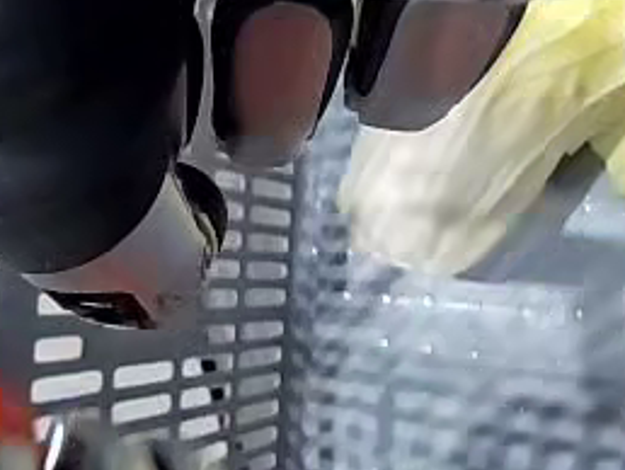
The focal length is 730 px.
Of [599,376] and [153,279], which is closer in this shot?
[153,279]

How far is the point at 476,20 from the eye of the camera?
89 mm

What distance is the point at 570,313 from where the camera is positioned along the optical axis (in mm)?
332

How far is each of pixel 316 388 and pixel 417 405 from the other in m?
0.051

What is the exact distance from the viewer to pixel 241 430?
0.357 m

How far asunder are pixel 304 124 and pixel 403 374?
27.9cm

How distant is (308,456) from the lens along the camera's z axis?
37.9 centimetres

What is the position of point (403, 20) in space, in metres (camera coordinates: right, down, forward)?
(0.010, -0.024, 0.088)

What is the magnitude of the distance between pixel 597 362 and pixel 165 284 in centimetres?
26.4

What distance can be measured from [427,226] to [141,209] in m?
0.268

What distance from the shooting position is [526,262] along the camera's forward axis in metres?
0.340

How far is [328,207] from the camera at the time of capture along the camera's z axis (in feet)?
1.241

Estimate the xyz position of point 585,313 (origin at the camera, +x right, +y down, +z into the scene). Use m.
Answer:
(0.106, 0.032, 0.330)

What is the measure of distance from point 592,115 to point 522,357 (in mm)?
105

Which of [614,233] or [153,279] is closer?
[153,279]

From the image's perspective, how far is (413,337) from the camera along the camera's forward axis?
0.362 metres

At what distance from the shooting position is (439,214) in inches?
13.18

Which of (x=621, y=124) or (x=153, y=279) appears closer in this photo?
(x=153, y=279)

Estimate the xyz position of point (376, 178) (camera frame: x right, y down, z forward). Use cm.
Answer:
(2.7, -2.6, 34.8)

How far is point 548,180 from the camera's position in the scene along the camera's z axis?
328mm
